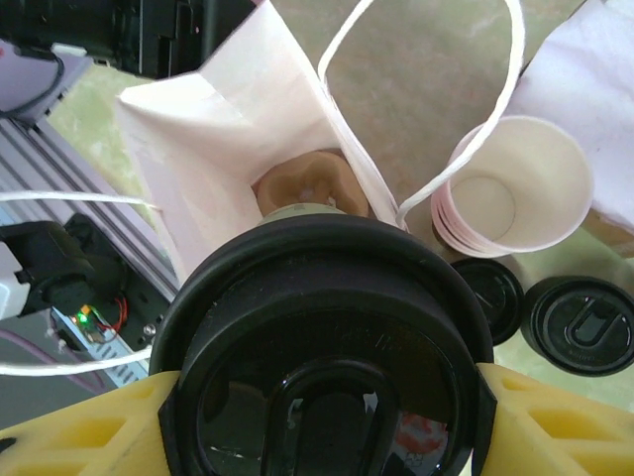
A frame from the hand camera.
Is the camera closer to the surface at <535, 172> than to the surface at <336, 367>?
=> no
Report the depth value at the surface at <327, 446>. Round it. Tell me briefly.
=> I'd say 8 cm.
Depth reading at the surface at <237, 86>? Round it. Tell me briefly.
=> It's about 25 cm away.
